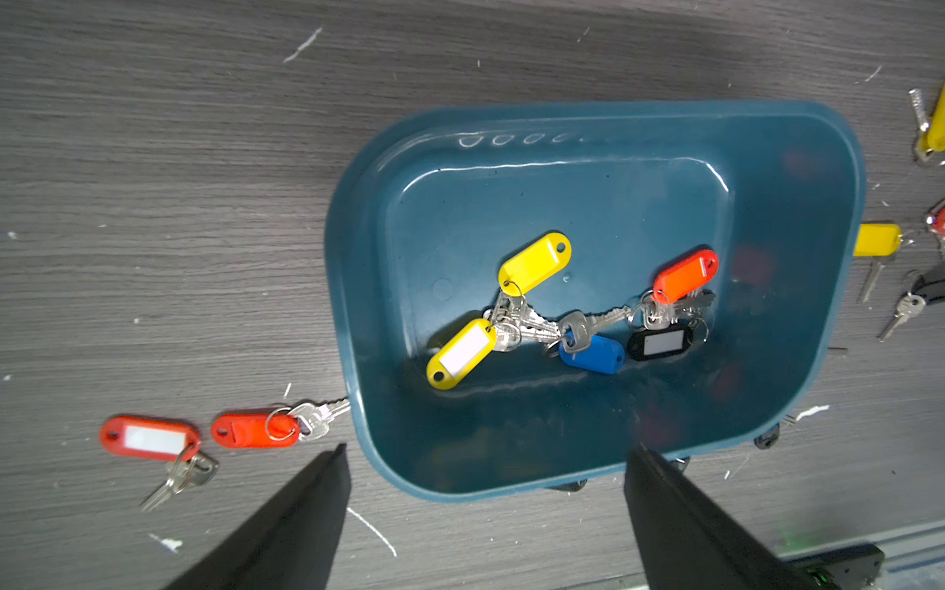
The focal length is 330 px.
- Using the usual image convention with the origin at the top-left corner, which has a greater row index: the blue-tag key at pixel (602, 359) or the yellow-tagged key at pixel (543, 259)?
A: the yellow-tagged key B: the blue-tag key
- B
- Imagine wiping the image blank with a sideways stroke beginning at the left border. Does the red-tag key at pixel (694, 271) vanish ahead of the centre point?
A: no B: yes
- A
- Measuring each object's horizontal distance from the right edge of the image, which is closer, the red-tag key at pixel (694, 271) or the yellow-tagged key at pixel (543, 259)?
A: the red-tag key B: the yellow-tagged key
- A
